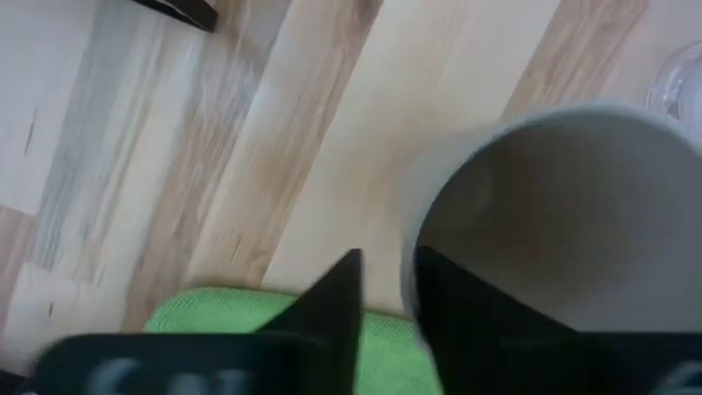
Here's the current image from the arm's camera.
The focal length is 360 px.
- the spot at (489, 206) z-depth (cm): 20
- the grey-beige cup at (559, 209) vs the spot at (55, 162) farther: spot at (55, 162)
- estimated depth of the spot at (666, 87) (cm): 20
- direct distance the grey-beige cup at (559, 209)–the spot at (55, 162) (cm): 25
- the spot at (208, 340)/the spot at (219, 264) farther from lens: spot at (219, 264)
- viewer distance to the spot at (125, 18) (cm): 18
